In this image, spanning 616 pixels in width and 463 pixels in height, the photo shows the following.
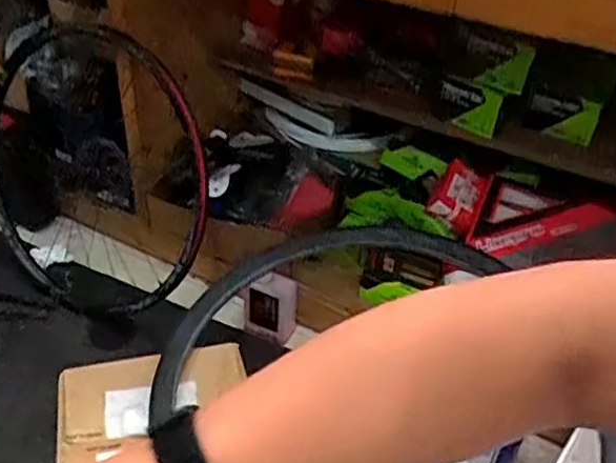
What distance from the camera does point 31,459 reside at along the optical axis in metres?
0.91

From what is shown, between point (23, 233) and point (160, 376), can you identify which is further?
point (23, 233)

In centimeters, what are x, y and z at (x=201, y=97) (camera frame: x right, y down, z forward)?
(-21.0, -26.3, 134.1)

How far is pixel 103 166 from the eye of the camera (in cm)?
131.4

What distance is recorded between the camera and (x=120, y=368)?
3.283 ft

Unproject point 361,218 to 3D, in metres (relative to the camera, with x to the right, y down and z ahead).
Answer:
(0.102, -0.025, 1.311)

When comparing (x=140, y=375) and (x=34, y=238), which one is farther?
(x=34, y=238)

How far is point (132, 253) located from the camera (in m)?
1.33

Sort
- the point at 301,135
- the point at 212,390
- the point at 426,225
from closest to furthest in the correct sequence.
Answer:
the point at 212,390
the point at 426,225
the point at 301,135

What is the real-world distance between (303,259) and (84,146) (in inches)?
19.27

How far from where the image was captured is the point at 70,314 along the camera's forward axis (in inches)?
51.27

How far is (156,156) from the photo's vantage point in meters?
1.20

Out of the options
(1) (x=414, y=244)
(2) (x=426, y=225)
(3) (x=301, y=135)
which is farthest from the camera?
(3) (x=301, y=135)

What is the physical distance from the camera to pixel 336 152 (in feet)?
4.69

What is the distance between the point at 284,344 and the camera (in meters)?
1.29

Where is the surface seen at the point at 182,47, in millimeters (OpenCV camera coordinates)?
(-243, -354, 1322)

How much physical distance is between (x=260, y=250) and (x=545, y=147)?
1.698ft

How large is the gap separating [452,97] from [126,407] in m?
0.70

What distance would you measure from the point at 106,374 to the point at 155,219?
0.37 meters

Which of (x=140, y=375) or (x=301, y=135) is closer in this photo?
(x=140, y=375)

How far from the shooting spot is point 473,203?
1195 mm

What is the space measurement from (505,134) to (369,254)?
0.29 meters

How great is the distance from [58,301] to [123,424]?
1.504ft
